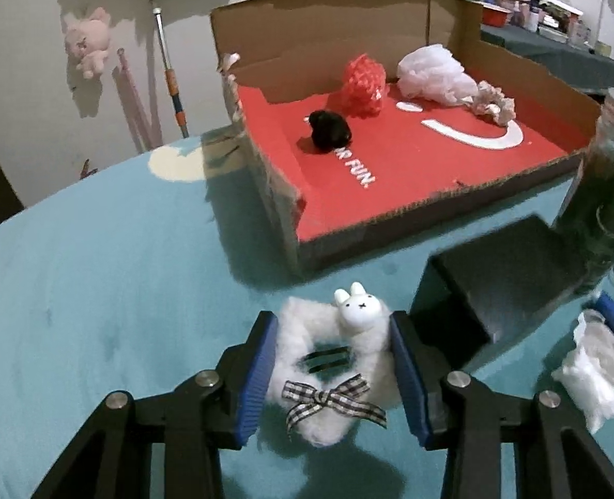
Input: Let me know the depth of the teal tablecloth seen at x=99, y=274.
Output: 0.206 m.
Input: Report the depth value at the spot at x=307, y=207.
Output: 0.192 m.
Input: Find the depth of the red-floored cardboard box seen at x=435, y=170.
Output: 0.240 m.
Input: Please identify which of the spot at x=456, y=218 and the spot at x=469, y=189 is nearest the camera.
Output: The spot at x=469, y=189.
Input: Roughly how far is the red-floored cardboard box seen at x=435, y=170 from the teal tablecloth seen at x=99, y=274 in the actual scene?
Output: 0.281 m.
Input: How far off is the spot at x=165, y=141 from whoever took this picture?
Output: 1.163 m.
Input: What's the z-distance of the spot at x=142, y=214 from the camera?
Output: 0.247 m.
Input: Depth estimate for the spot at x=370, y=147, please.
Output: 0.270 m.
